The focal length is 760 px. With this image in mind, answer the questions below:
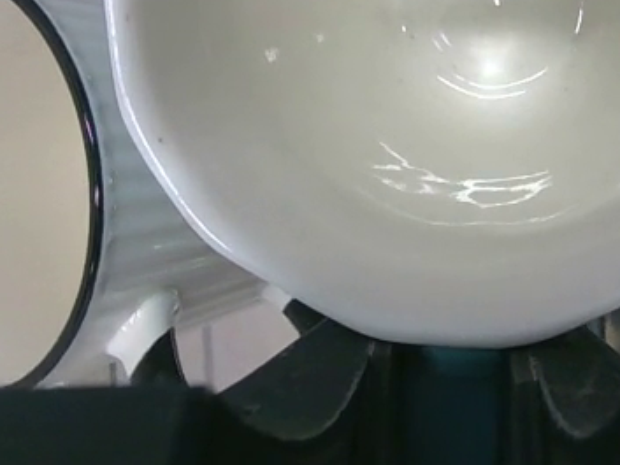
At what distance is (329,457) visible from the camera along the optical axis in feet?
0.195

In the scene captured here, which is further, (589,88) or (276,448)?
(589,88)

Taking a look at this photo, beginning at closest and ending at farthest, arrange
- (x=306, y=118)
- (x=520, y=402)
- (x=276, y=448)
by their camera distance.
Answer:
(x=276, y=448) < (x=520, y=402) < (x=306, y=118)

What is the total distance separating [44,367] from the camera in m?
0.153

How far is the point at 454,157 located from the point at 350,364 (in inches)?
1.15

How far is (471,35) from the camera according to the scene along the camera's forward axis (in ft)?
0.319

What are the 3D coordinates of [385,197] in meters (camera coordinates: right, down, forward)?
(0.010, -0.005, 0.098)

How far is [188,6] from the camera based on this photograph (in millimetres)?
93

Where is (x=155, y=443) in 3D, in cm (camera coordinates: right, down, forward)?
(-0.7, 0.9, 3.6)

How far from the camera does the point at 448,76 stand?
0.099 meters

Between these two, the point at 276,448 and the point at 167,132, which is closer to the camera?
the point at 276,448

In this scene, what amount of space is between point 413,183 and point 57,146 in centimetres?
8.2

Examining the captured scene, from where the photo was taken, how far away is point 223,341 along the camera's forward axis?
0.259m

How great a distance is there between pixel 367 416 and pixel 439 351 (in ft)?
0.075

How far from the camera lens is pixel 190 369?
0.268m

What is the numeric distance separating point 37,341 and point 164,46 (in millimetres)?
80

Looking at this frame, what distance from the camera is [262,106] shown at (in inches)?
3.88

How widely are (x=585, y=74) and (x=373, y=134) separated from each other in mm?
29

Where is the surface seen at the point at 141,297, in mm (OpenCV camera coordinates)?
(-31, 12, 154)

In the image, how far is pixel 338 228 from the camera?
96mm

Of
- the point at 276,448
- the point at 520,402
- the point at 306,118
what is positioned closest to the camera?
the point at 276,448

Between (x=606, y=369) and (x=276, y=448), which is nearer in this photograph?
(x=276, y=448)
